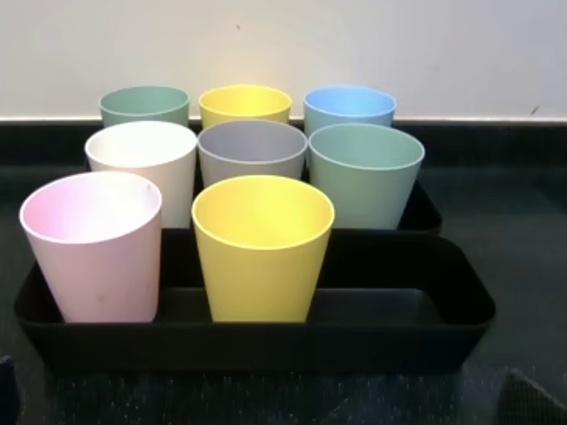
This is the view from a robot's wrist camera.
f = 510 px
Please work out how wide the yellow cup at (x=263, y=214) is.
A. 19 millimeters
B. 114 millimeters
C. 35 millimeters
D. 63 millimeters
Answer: D
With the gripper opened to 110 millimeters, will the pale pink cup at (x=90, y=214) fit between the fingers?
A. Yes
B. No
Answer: A
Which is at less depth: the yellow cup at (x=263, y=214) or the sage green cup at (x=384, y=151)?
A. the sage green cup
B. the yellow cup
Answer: B
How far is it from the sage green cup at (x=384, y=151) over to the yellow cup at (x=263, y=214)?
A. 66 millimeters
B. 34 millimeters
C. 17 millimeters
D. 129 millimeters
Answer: D
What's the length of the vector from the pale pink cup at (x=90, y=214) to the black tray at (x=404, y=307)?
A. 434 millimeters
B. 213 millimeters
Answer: B
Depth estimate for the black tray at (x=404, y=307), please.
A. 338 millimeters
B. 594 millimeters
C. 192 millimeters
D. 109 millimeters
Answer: A
